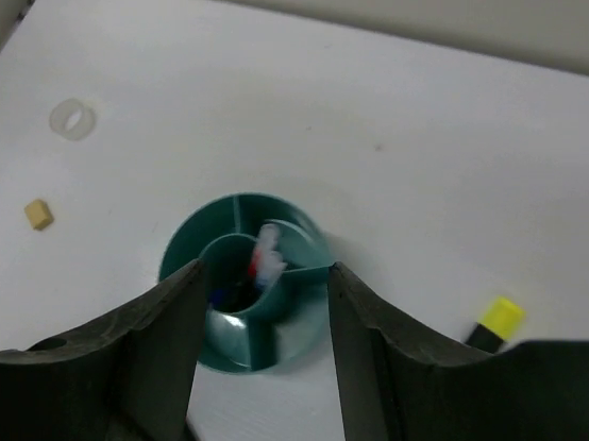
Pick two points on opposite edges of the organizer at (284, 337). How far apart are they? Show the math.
Physical span: about 16.0 cm
Edges: (211, 201), (291, 357)
Span in the image = sqrt((291 - 211)^2 + (357 - 201)^2) = 175 px
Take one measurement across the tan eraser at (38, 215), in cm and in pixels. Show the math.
Physical span: about 3.4 cm
Edges: (31, 202), (45, 226)
Span in the image = sqrt((45 - 31)^2 + (226 - 202)^2) = 28 px
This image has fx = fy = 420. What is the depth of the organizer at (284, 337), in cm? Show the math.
Depth = focal length * physical span / span in the image = 420 * 16.0 / 175 = 38.4 cm
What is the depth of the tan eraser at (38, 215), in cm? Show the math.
Depth = focal length * physical span / span in the image = 420 * 3.4 / 28 = 51.0 cm
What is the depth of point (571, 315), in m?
0.364
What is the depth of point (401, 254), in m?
0.406
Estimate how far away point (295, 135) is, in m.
0.466
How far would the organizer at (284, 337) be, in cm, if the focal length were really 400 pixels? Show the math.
Depth = focal length * physical span / span in the image = 400 * 16.0 / 175 = 36.6 cm
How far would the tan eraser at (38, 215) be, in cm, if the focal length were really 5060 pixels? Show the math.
Depth = focal length * physical span / span in the image = 5060 * 3.4 / 28 = 614.4 cm
